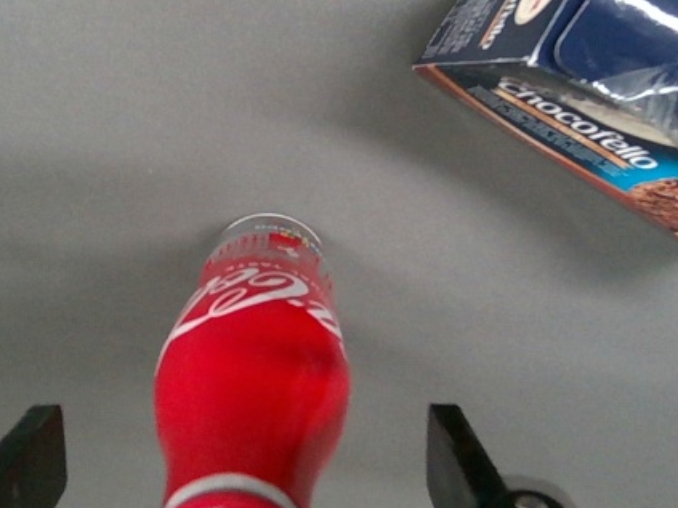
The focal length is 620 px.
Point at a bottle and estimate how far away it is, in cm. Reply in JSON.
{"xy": [250, 383], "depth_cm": 13.4}
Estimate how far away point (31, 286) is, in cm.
27.3
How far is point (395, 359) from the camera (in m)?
0.28
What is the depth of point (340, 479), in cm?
29.3
